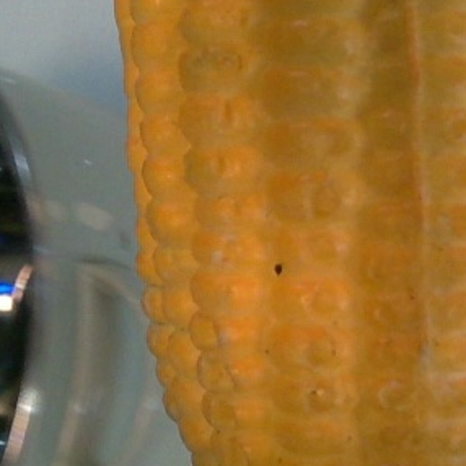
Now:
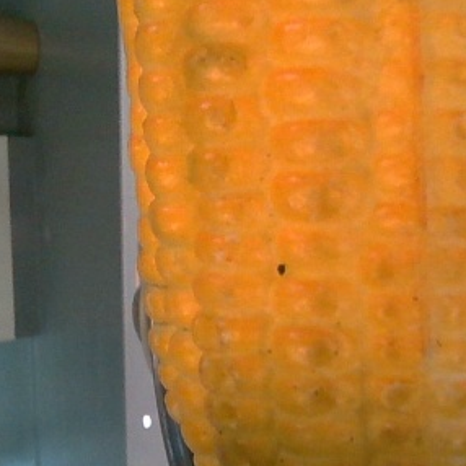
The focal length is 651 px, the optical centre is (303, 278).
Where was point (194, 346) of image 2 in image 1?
moved
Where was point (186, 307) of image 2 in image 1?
moved
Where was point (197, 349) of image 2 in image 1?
moved
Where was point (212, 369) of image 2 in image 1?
moved
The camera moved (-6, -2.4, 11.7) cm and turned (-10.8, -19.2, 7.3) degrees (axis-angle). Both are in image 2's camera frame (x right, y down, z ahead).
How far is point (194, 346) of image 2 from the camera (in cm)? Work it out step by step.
In image 1: it moved, so can't triangulate
Depth by eye ≈ 6.3 cm
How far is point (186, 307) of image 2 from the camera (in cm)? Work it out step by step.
In image 1: it moved, so can't triangulate
Depth by eye ≈ 6.2 cm
